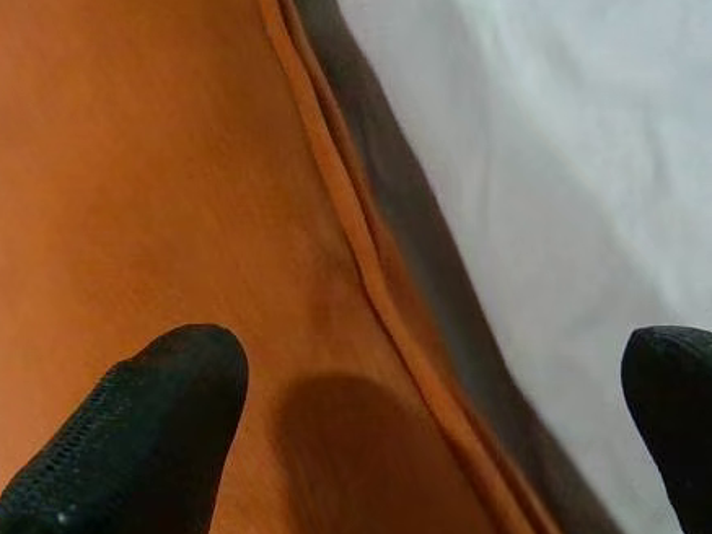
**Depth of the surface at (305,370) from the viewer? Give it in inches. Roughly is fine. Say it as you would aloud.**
Five inches

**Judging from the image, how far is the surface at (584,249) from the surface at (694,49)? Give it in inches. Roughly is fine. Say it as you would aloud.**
Two inches

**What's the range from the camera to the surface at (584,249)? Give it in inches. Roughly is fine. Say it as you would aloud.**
Six inches

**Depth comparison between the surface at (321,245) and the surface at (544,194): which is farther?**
The surface at (544,194)

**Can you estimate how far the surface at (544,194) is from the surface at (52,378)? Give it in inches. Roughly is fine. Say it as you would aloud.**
Five inches

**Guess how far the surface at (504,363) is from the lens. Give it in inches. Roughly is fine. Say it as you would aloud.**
Seven inches

